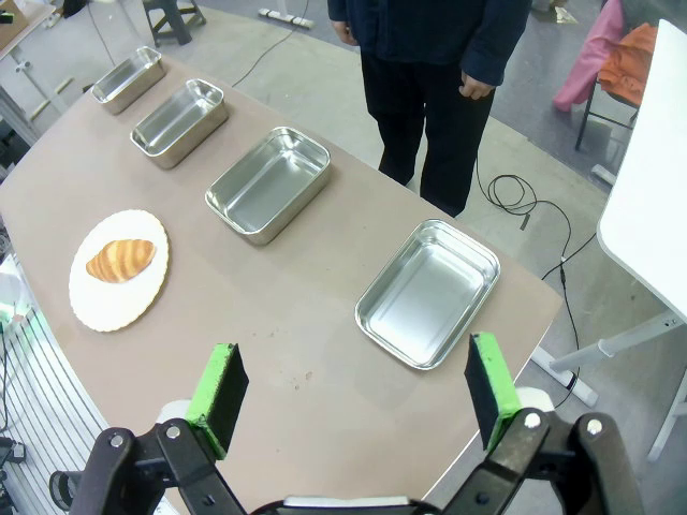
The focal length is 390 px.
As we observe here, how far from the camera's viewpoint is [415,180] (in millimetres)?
1661

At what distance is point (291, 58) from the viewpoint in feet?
6.948

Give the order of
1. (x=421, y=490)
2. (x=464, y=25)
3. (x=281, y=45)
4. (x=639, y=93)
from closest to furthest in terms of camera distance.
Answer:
(x=421, y=490) < (x=464, y=25) < (x=639, y=93) < (x=281, y=45)

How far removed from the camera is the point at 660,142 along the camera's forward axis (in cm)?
60.6

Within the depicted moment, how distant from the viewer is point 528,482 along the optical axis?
3.759 feet

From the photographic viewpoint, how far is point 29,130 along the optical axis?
1.652 m

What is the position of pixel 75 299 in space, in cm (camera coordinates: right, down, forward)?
(-47.3, 6.1, 56.8)

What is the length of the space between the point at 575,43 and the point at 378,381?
2.770m

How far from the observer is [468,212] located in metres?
1.589

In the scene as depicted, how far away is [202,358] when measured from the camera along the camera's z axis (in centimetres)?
52.2

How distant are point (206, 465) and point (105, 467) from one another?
0.028 m

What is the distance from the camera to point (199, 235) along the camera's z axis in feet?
1.983

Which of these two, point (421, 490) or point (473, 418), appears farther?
point (473, 418)

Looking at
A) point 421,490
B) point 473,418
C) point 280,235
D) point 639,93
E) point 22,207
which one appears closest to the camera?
point 421,490

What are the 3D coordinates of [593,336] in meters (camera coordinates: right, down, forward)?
(0.996, 0.284, 1.316)

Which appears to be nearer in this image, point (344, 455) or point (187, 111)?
point (344, 455)

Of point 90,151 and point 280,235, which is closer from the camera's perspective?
point 280,235

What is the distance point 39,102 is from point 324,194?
2357 mm

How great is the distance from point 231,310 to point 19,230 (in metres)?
0.621

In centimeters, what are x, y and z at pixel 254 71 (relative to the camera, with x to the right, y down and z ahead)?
(-54.0, -117.3, 210.7)

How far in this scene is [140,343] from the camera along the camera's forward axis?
54.0cm

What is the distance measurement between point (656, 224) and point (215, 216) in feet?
2.565

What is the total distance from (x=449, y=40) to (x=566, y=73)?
71.22 inches
